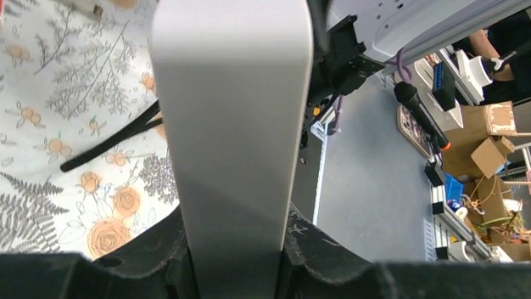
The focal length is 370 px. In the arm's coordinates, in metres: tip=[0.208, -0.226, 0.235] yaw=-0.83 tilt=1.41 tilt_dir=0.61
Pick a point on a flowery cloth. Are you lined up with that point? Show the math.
Flowery cloth: pixel (7, 96)
Where the gripper would land, going straight down: (68, 269)
Error right in the image ≈ -0.083 m
Error up in the image ≈ 0.134 m
Image right, in the arm's axes = (cos(yaw), sin(yaw)) = (cos(-0.83), sin(-0.83)) = (0.675, -0.738)
Image up, in the arm's axes = (-sin(yaw), cos(yaw)) = (0.738, 0.675)
Move = error right × image right + error up × image up = -0.083 × (0.675, -0.738) + 0.134 × (0.738, 0.675) = (0.043, 0.152) m
Goal = tip + move = (0.208, -0.226) + (0.043, 0.152) = (0.251, -0.074) m
Distance to move = √(0.043² + 0.152²) = 0.158 m
Lined up (within 0.02 m)? 0.158 ≥ 0.02, so no
